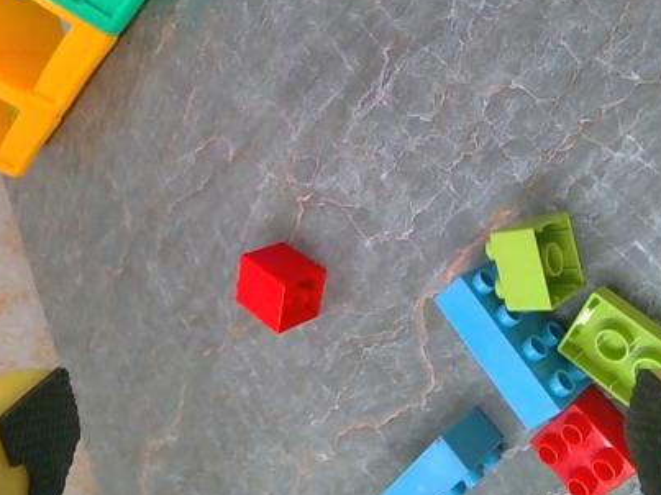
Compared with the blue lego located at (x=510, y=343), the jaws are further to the left in the image.
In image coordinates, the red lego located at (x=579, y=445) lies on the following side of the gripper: right.
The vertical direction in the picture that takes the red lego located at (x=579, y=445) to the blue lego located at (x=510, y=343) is up.
